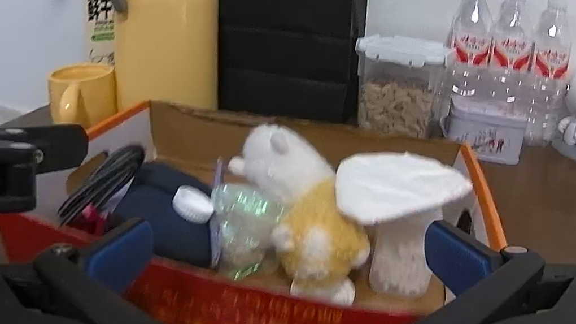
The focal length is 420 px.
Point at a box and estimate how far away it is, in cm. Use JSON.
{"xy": [491, 129], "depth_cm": 49.7}
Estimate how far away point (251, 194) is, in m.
0.293
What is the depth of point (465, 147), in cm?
35.6
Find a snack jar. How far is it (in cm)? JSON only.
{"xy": [400, 70], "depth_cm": 51.6}
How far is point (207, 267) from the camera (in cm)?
27.1
